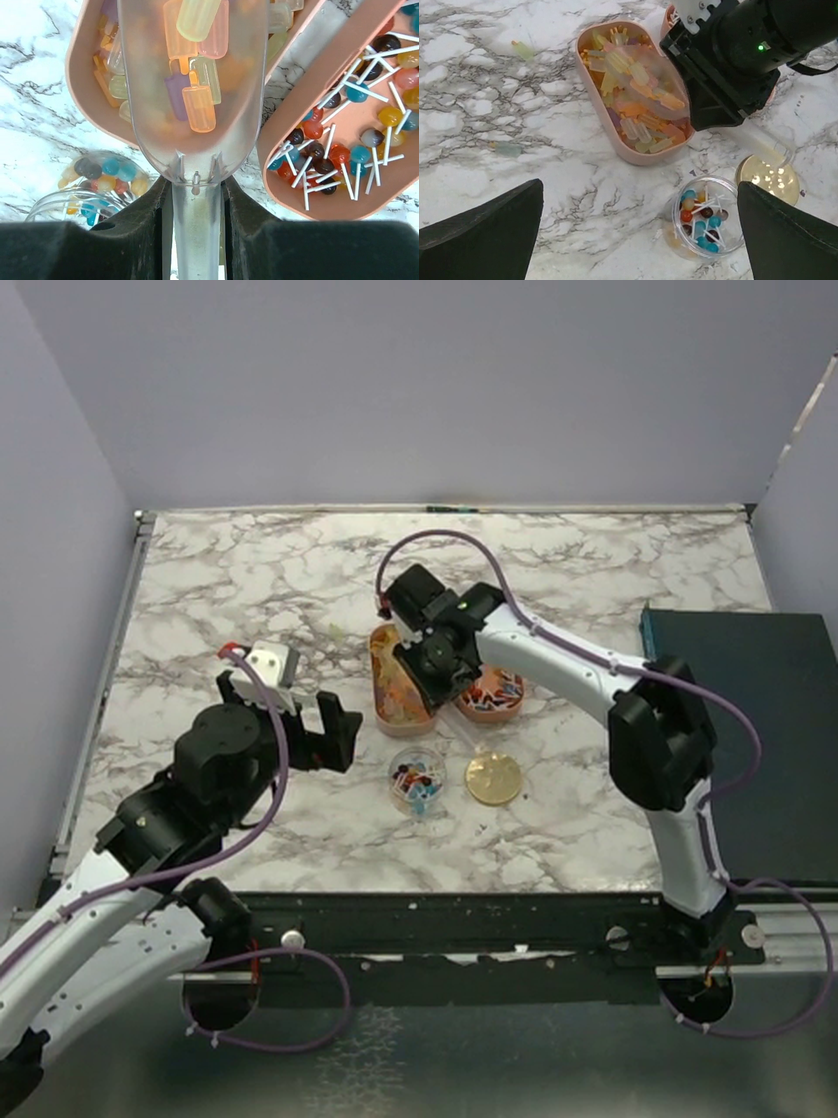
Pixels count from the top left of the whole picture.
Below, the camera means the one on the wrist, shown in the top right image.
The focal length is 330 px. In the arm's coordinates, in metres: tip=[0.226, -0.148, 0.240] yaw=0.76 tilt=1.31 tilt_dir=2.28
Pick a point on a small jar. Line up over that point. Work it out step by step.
Small jar: pixel (706, 218)
Spot straight below the gripper: (604, 251)
Error right in the image ≈ 0.116 m
Error up in the image ≈ 0.039 m
Image right, in the arm's axes = (cos(yaw), sin(yaw)) = (cos(0.76), sin(0.76)) = (0.725, 0.689)
Image up, in the arm's axes = (-sin(yaw), cos(yaw)) = (-0.689, 0.725)
Move = error right · image right + error up · image up = 0.116 · (0.725, 0.689) + 0.039 · (-0.689, 0.725) = (0.057, 0.108) m
Goal = tip + move = (0.226, -0.148) + (0.057, 0.108) = (0.283, -0.040) m
Length of the move = √(0.057² + 0.108²) = 0.122 m
Lined up to begin with (within 0.02 m)? 0.122 ≥ 0.02, so no
